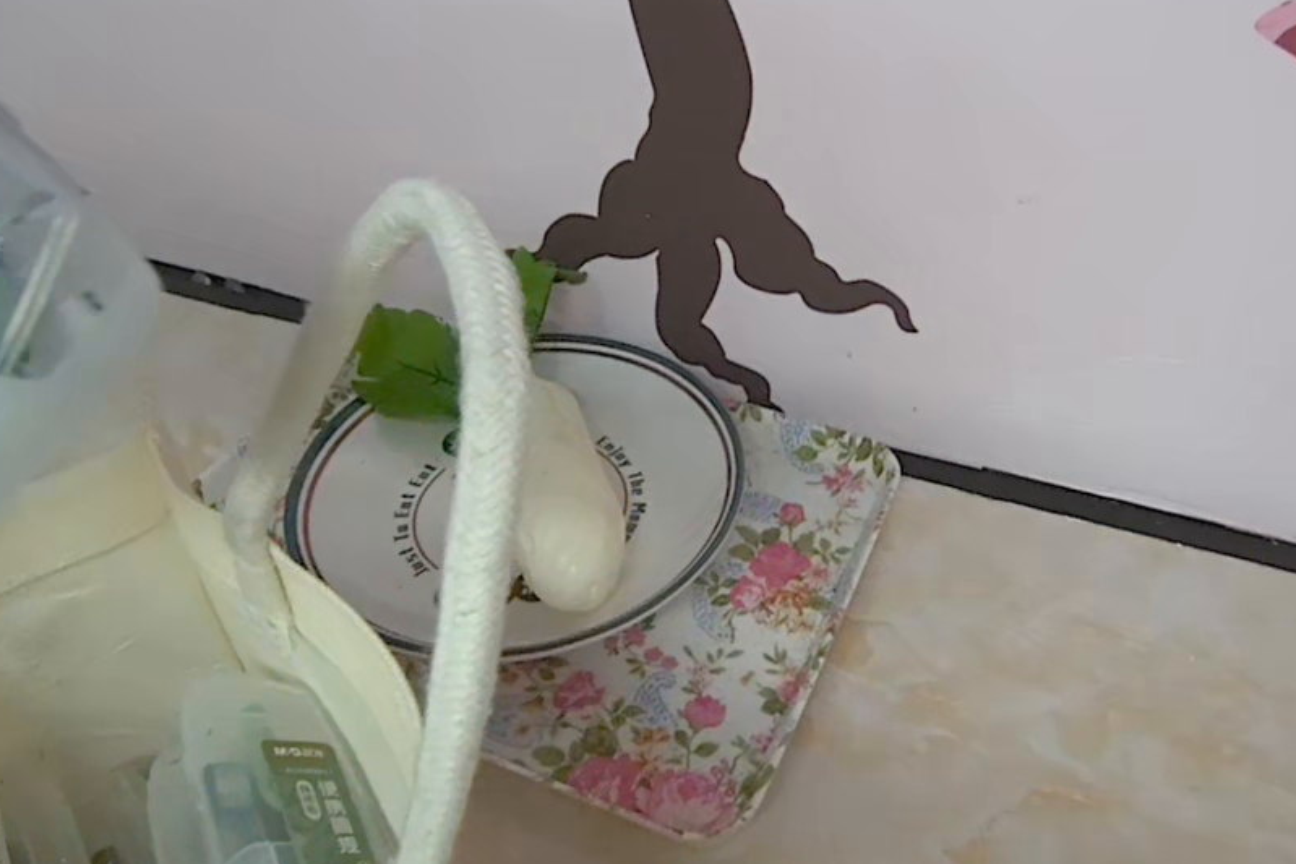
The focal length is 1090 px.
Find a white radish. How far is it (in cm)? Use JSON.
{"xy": [571, 535], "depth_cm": 43.8}
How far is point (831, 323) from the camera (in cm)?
56.1
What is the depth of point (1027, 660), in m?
0.45
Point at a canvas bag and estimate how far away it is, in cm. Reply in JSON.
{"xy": [8, 637], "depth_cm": 32.8}
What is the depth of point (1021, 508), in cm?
51.3
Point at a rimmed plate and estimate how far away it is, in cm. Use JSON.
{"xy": [646, 414], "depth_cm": 53.2}
